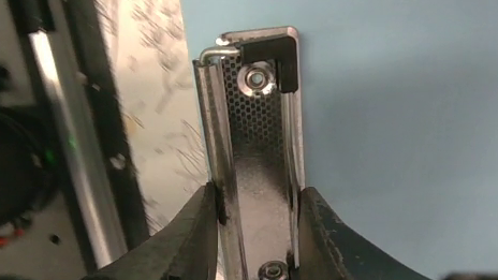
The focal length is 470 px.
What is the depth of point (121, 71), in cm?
25.2
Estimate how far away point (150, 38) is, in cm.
24.4
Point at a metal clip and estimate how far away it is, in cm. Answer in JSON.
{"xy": [248, 70], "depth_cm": 12.4}
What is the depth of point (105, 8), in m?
0.244
